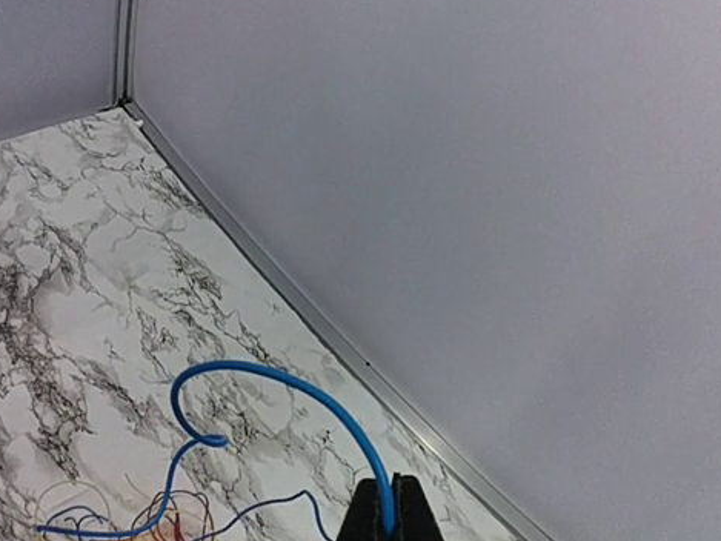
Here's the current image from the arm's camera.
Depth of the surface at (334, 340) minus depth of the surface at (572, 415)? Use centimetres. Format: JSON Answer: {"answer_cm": 18.6}
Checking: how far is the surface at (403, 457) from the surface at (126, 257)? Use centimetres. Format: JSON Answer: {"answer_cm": 40.6}
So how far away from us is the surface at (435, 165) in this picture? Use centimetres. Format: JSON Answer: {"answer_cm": 44.9}
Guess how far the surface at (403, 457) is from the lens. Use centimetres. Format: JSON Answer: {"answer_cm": 54.7}
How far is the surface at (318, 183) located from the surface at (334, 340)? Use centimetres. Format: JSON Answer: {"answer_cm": 18.8}
